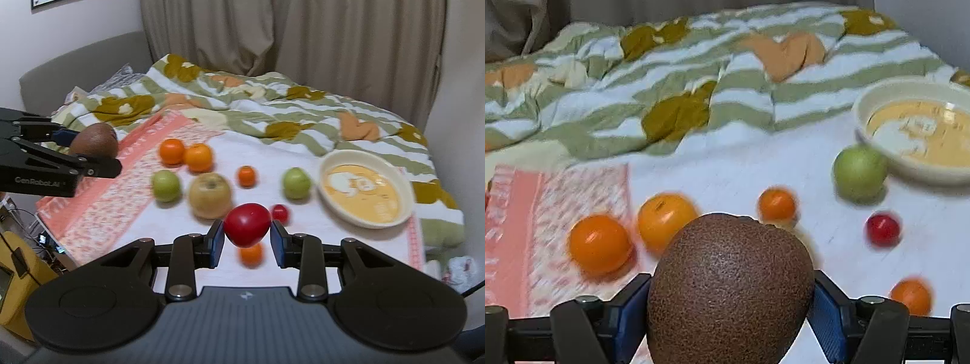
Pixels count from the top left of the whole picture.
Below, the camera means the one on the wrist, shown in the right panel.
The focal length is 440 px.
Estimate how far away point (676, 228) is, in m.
0.37
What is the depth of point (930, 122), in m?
0.51
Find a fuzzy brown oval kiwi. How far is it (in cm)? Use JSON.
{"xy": [728, 305], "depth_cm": 12.0}
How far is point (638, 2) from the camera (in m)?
1.46
